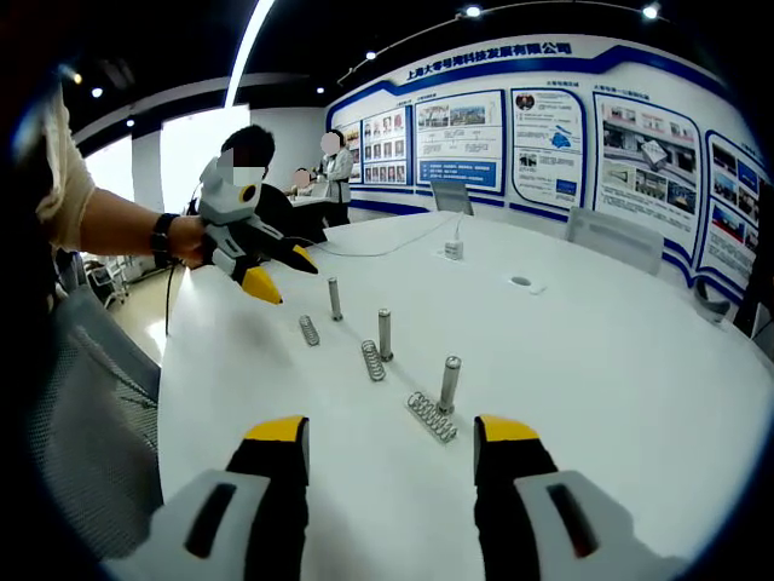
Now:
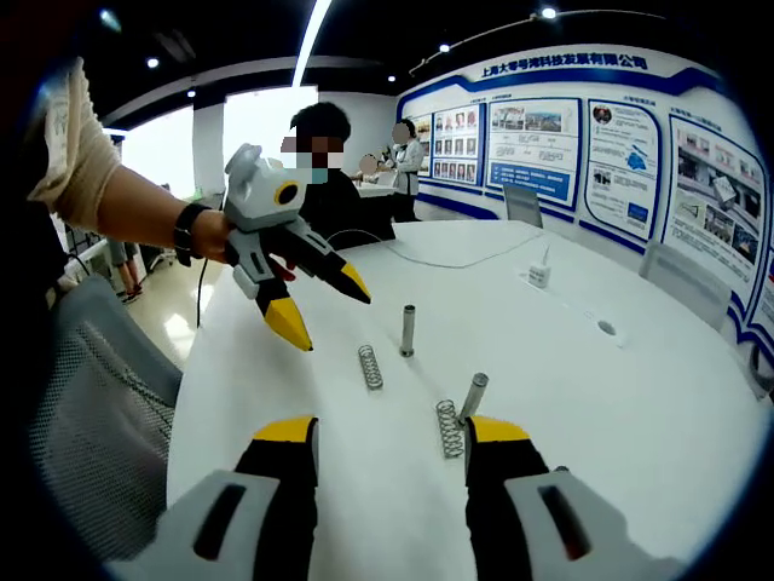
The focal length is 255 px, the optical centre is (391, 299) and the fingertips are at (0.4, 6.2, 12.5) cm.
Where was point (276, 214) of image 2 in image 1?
[240, 210]
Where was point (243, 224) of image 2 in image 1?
[217, 218]
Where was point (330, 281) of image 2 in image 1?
[284, 261]
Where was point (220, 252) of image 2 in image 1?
[196, 247]
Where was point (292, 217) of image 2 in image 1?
[250, 214]
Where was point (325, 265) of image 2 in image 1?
[280, 248]
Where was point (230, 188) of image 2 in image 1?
[203, 192]
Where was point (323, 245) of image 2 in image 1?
[276, 233]
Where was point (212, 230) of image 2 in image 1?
[188, 229]
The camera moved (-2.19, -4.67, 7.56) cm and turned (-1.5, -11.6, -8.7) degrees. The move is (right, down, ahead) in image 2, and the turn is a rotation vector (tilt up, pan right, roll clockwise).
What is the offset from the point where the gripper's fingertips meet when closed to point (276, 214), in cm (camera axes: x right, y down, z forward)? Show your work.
Match in image 1: (240, 210)
Lens distortion: too large to triangulate
Depth ≈ 22.0 cm
Right of the camera ≈ -11.2 cm
Down from the camera ≈ -8.2 cm
From the fingertips = (right, down, depth) - fingertips = (-11.2, -8.2, 22.0) - (0.4, 6.2, 12.5) = (-11.6, -14.4, 9.5) cm
Between the fingers? no
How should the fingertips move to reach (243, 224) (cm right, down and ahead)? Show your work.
Match in image 1: (217, 218)
Lens distortion: too large to triangulate
Depth ≈ 19.7 cm
Right of the camera ≈ -13.4 cm
Down from the camera ≈ -6.8 cm
From the fingertips = (right, down, depth) - fingertips = (-13.4, -6.8, 19.7) - (0.4, 6.2, 12.5) = (-13.8, -13.0, 7.2) cm
Between the fingers? no
